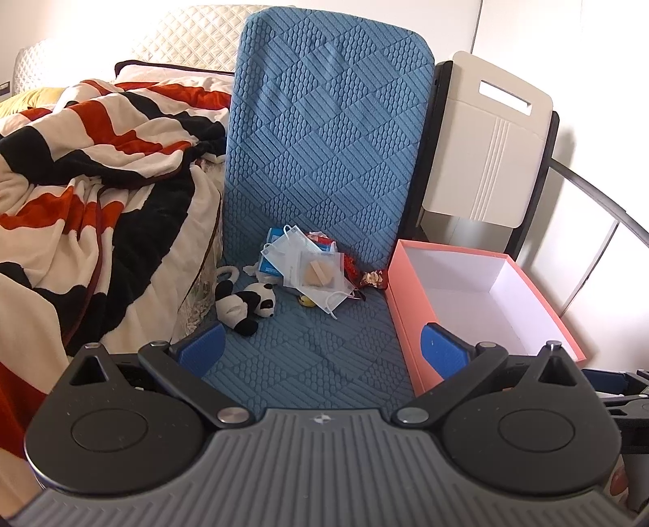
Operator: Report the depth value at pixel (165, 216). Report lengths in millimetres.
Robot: about 429 mm
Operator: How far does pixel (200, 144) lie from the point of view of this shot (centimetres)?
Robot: about 62.6 cm
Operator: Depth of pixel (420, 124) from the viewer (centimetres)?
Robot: about 52.6 cm
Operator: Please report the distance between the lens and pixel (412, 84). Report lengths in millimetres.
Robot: about 492 mm
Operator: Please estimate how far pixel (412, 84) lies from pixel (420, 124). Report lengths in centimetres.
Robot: about 8.1 cm
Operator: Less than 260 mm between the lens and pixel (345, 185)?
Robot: no
